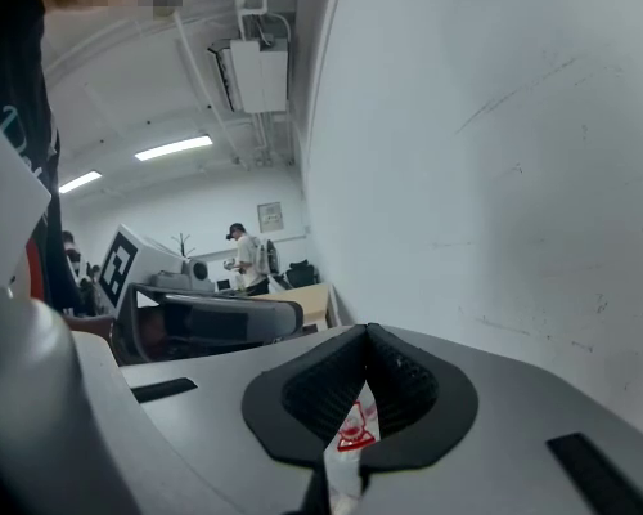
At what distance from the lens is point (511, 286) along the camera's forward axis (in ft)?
0.553

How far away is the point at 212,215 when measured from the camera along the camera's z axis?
3296mm

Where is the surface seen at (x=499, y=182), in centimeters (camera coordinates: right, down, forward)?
(19.9, -8.2, 15.2)

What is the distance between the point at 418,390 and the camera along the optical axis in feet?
0.229

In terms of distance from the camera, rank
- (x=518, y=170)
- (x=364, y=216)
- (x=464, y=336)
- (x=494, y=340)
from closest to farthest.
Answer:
(x=518, y=170) → (x=494, y=340) → (x=464, y=336) → (x=364, y=216)

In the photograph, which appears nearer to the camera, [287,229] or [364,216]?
[364,216]

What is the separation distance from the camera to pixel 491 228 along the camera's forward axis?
0.593 feet

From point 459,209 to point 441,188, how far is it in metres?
0.048

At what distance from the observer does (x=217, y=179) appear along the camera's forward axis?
130.07 inches

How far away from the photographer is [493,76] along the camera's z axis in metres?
0.104

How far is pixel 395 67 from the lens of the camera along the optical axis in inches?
10.02

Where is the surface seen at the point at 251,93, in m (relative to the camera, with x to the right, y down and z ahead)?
(-0.789, -1.578, 1.551)

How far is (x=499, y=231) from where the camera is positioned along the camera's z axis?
0.558 ft

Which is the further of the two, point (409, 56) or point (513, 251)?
point (409, 56)

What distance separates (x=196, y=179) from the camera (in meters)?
3.275

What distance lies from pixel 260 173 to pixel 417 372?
3808 millimetres

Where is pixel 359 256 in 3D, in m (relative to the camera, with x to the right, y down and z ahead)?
(0.147, -0.001, 0.756)

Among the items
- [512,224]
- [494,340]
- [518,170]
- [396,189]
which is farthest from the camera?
[396,189]

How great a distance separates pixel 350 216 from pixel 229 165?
11.356 feet

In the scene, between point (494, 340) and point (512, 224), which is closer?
point (512, 224)

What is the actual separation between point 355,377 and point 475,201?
24.5 centimetres

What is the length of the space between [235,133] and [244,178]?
3.125 feet

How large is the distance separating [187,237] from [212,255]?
0.593 meters
